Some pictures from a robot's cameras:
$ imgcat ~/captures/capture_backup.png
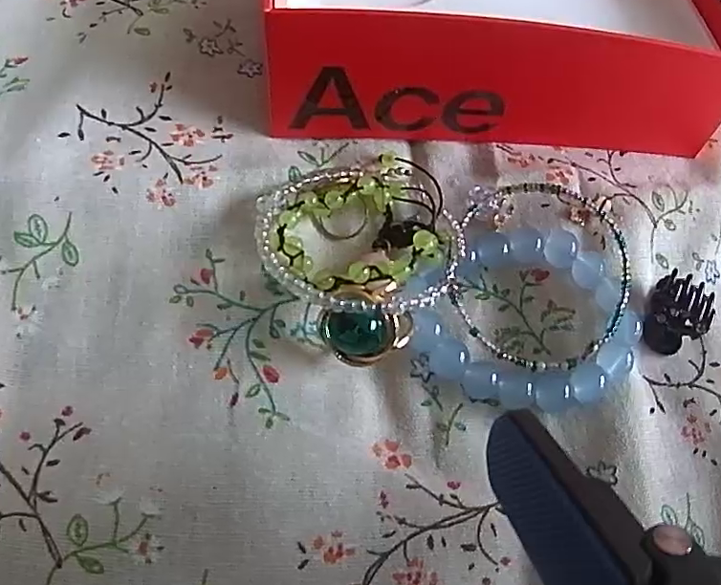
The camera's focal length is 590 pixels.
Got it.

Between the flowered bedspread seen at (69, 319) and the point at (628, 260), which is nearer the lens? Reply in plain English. Should be the flowered bedspread seen at (69, 319).
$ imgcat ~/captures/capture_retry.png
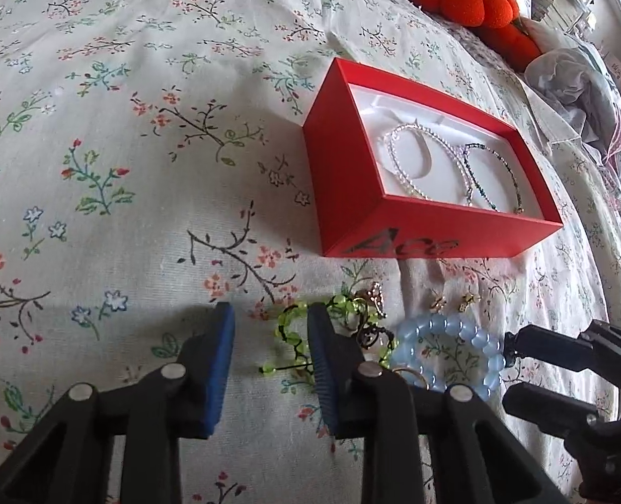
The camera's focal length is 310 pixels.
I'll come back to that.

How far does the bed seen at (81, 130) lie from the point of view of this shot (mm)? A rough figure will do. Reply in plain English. The depth is 120 millimetres.
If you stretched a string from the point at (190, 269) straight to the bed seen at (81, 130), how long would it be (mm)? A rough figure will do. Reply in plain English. The distance is about 100 millimetres.
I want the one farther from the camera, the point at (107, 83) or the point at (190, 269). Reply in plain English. That would be the point at (107, 83).
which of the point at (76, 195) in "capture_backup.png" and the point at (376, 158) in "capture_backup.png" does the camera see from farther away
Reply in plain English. My answer is the point at (376, 158) in "capture_backup.png".
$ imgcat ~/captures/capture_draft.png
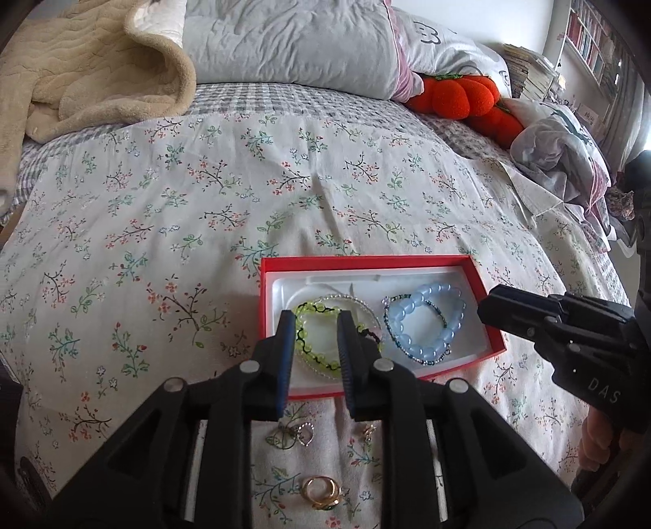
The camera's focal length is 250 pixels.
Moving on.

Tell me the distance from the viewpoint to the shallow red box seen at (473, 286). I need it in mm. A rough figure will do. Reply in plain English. Its depth is about 183 millimetres.
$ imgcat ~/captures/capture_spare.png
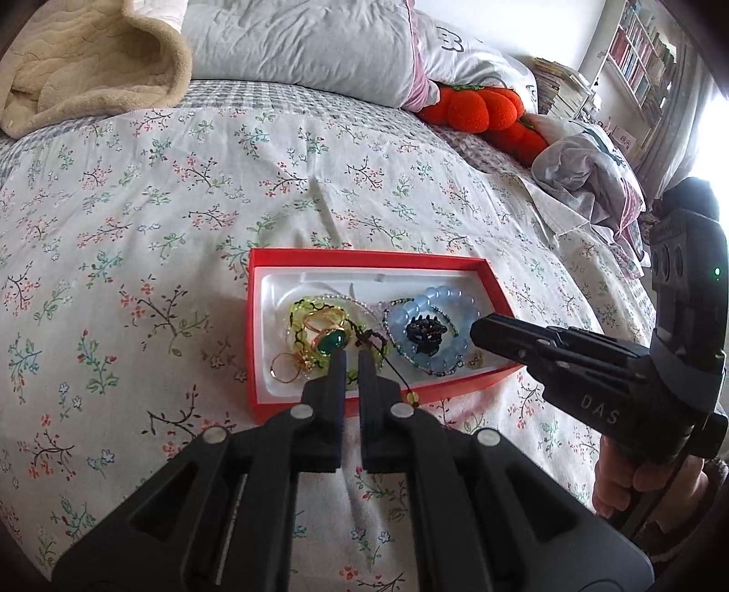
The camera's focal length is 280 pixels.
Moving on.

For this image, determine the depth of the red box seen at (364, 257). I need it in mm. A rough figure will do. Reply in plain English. I'd say 180 millimetres.
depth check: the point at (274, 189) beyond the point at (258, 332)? Yep
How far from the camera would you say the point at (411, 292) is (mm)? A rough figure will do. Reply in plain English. I'd say 191 millimetres.
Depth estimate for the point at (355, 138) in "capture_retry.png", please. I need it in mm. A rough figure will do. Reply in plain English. 125 millimetres from the camera.
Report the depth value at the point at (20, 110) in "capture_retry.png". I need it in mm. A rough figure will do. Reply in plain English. It's 105 millimetres away.
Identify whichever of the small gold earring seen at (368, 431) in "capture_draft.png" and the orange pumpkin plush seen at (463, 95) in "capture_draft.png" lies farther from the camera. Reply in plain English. I'd go with the orange pumpkin plush.
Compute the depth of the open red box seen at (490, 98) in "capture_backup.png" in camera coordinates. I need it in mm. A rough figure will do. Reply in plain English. 184 millimetres or so.
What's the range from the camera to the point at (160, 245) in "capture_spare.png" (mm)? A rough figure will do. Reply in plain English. It's about 195 millimetres away.
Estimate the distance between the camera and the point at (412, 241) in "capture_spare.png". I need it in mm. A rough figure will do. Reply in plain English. Maybe 284 millimetres.
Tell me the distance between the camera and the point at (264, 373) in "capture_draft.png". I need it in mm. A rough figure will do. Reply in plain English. 73 millimetres or so.
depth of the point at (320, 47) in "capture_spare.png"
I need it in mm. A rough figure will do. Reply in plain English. I'd say 427 millimetres.
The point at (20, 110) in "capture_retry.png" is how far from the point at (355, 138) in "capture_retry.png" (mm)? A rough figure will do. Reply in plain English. The distance is about 189 millimetres.
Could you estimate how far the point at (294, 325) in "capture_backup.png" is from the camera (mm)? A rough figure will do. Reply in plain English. That's 168 millimetres.
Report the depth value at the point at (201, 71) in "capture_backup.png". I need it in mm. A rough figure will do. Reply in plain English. Estimated at 199 millimetres.
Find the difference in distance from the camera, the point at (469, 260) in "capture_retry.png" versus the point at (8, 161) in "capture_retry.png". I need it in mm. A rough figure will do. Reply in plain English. Estimated 101 millimetres.
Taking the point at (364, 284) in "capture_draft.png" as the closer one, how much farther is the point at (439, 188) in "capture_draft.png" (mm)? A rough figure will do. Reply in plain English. My estimate is 188 millimetres.
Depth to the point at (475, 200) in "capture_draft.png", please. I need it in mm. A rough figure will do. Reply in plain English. Around 381 millimetres.
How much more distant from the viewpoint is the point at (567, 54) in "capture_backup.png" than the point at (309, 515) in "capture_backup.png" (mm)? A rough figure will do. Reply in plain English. It's 23 millimetres deeper.
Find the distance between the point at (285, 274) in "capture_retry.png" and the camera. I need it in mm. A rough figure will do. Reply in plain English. Close to 140 millimetres.
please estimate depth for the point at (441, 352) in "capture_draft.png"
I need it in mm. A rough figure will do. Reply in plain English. Its depth is about 153 millimetres.
